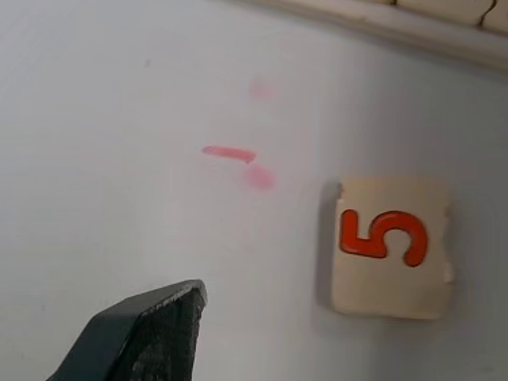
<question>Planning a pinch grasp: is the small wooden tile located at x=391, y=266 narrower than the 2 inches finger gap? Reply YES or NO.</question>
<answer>YES</answer>
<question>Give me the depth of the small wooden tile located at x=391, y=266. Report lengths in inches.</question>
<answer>4.9 inches</answer>
